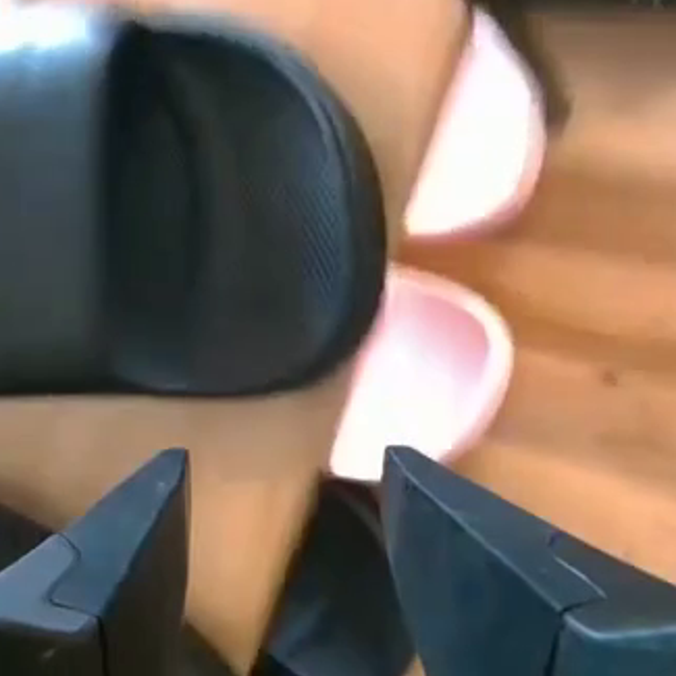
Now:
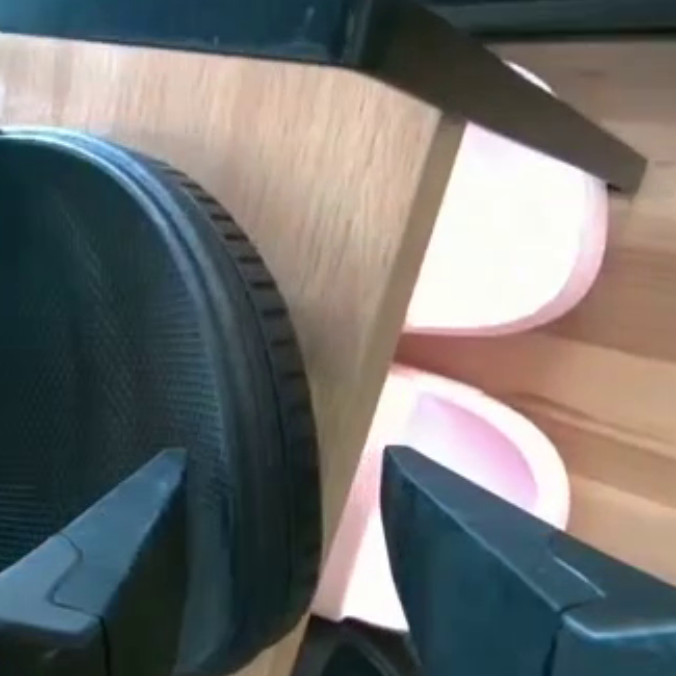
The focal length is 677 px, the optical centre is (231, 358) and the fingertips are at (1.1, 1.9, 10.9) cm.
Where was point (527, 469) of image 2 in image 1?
[486, 343]
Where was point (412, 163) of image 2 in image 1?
[442, 53]
